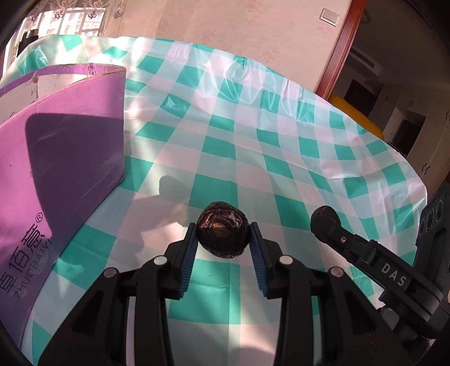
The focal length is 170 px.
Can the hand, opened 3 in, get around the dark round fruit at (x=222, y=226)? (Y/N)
Y
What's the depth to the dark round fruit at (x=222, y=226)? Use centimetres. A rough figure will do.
Around 11 cm
